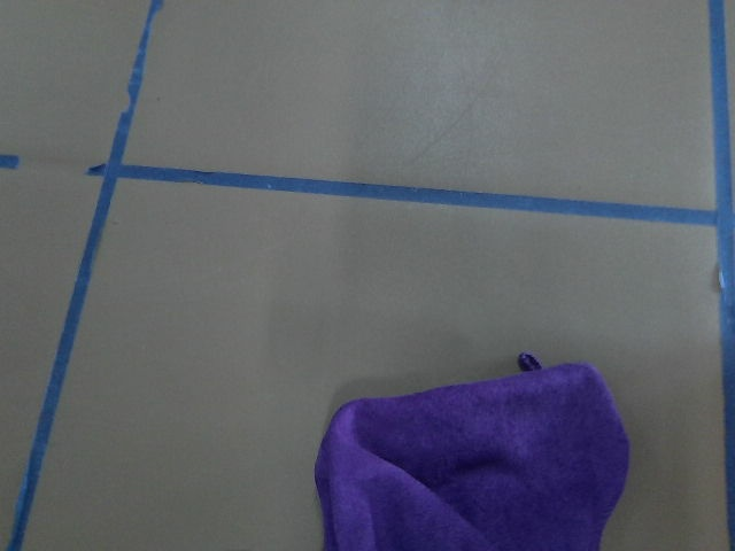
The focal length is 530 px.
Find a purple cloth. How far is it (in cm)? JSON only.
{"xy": [511, 464], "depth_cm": 28.8}
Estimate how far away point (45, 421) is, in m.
0.329
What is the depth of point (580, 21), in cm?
36.7
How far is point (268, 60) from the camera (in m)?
0.381
